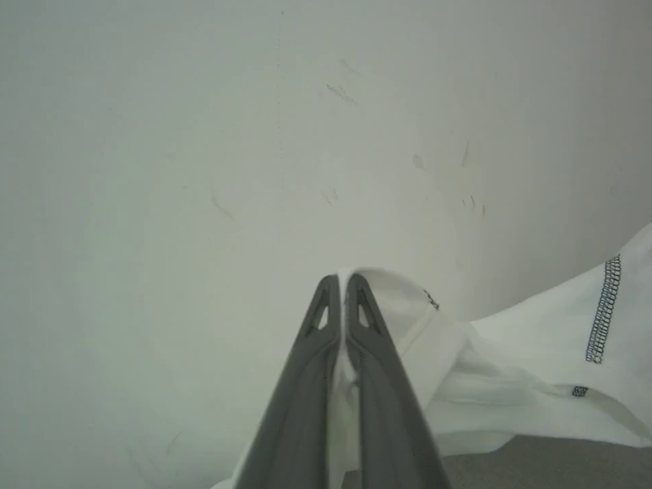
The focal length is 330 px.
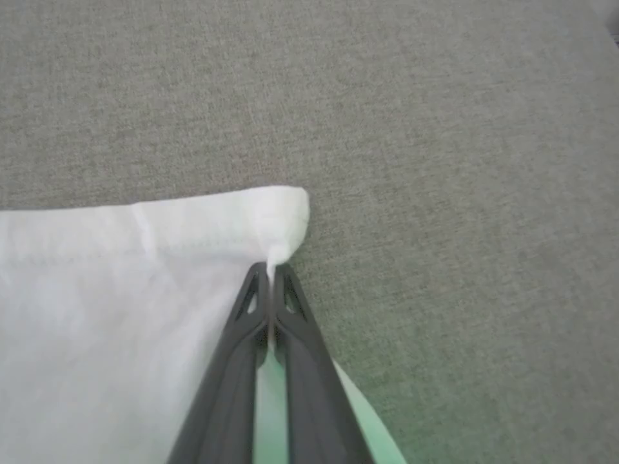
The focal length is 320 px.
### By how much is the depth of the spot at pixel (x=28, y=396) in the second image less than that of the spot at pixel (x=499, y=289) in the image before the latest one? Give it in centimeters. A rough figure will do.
35

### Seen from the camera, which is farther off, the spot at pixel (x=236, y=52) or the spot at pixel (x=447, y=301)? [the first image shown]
spot at pixel (x=447, y=301)

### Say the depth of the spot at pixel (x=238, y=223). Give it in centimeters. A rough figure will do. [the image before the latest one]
30

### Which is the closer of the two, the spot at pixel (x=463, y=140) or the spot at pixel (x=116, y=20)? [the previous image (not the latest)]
spot at pixel (x=116, y=20)

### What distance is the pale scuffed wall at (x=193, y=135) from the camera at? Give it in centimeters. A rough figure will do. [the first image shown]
27

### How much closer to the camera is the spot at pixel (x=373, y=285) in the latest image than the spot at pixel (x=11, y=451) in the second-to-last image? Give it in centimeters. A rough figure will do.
20

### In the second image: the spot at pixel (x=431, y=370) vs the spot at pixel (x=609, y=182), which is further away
spot at pixel (x=609, y=182)

